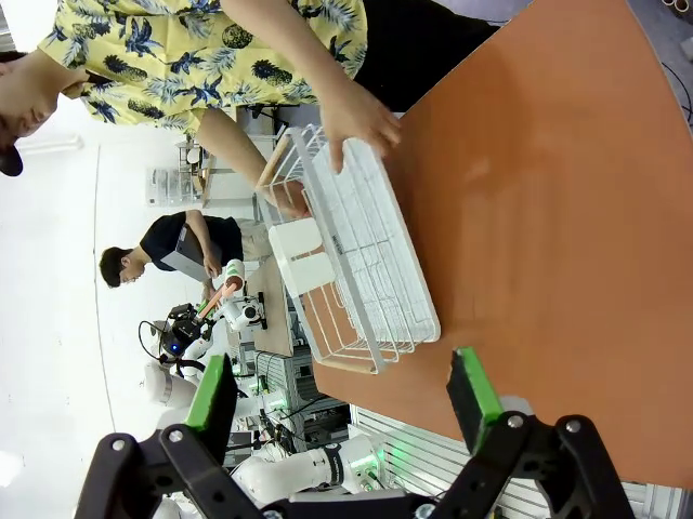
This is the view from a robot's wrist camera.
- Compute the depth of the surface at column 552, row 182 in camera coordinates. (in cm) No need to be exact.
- 42 cm.
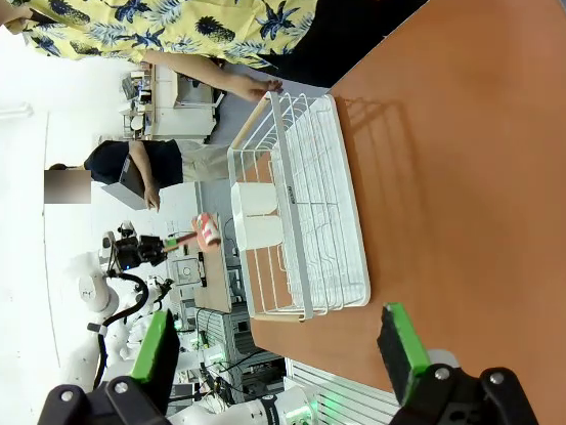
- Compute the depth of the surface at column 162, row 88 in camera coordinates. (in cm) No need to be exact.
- 354 cm.
